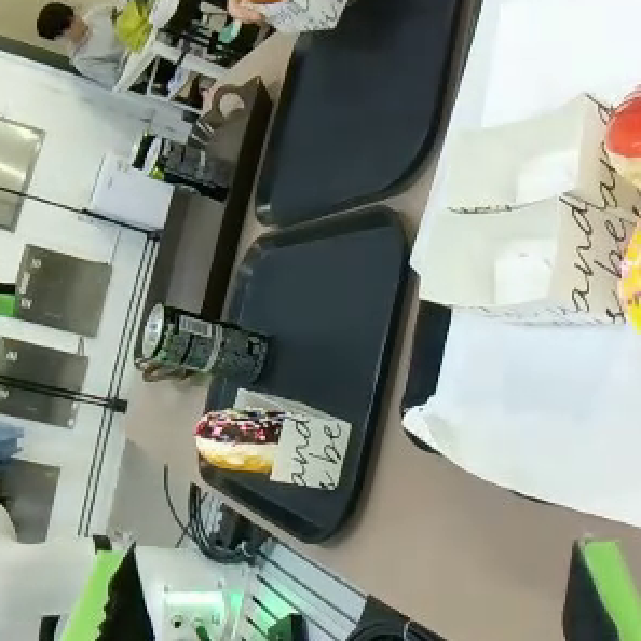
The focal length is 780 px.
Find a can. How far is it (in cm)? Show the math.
Pixel: (180, 339)
Edges: (142, 331), (267, 356)
Apparent size = √((267 - 142)² + (356 - 331)²) = 127 px
Physical size ≈ 12.1 cm
Depth = focal length × physical size / apparent size = 780 × 12.1 / 127 = 74.3 cm
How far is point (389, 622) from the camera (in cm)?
69.1
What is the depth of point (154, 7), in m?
3.010
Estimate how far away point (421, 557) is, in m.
0.474
